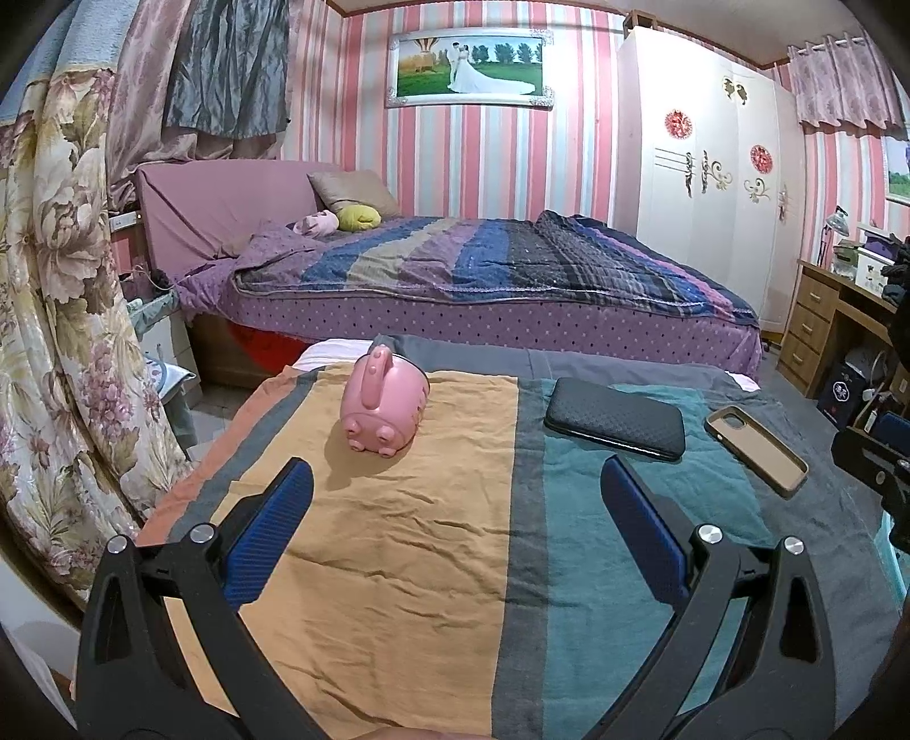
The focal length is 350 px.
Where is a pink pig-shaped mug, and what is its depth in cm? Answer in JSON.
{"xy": [384, 407], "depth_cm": 28.1}
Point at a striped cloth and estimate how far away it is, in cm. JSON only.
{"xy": [398, 558], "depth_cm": 20.9}
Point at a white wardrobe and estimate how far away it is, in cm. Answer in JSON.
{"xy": [711, 188], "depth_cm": 165.4}
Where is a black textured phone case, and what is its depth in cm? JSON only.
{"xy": [614, 418], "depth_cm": 32.6}
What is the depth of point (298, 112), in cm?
186.5
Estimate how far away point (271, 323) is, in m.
1.010
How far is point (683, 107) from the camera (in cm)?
146.0
